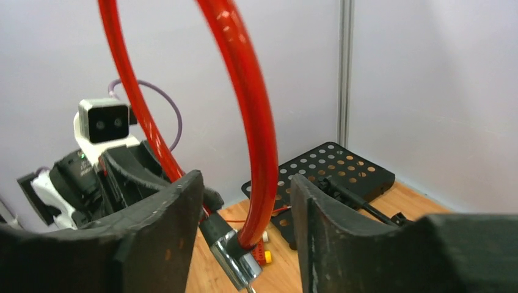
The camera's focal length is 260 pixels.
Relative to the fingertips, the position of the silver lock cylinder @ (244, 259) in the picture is lower.
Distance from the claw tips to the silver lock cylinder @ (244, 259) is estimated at 81mm.
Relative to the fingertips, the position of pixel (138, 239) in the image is lower.
